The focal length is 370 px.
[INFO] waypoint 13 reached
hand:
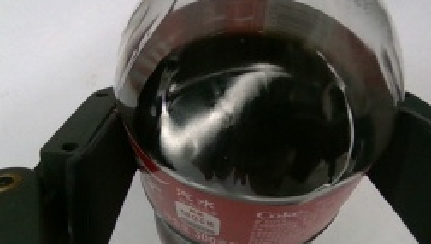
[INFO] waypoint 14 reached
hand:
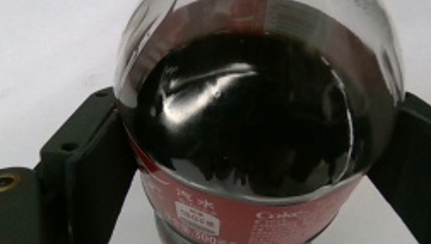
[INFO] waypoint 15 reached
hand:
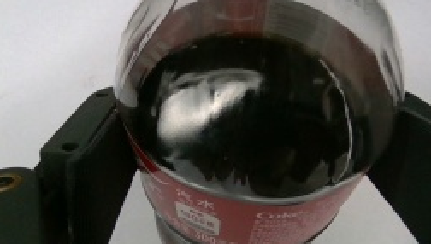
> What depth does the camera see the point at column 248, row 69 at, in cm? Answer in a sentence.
The distance between the lens and the point at column 248, row 69 is 7.1 centimeters.
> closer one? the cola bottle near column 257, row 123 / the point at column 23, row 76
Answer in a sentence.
Measured from the camera, the closer of the cola bottle near column 257, row 123 and the point at column 23, row 76 is the cola bottle near column 257, row 123.
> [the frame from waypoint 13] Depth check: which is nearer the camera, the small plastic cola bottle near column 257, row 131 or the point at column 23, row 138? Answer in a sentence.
Of the point at column 23, row 138 and the small plastic cola bottle near column 257, row 131, the one nearer the lens is the small plastic cola bottle near column 257, row 131.
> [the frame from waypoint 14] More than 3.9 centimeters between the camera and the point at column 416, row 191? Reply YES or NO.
YES
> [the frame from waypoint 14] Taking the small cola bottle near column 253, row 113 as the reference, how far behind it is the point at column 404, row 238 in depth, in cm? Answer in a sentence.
Compared with the small cola bottle near column 253, row 113, the point at column 404, row 238 is farther from the lens by 12.6 centimeters.
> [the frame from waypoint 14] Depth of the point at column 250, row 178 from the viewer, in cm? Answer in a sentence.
From where the picture was taken, the point at column 250, row 178 is about 7.6 centimeters away.
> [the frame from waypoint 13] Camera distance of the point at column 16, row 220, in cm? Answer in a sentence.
The point at column 16, row 220 has a depth from the camera of 6.2 centimeters.
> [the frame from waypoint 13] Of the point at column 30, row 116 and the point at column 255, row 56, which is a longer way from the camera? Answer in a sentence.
Of the point at column 30, row 116 and the point at column 255, row 56, the one sitting further away is the point at column 30, row 116.
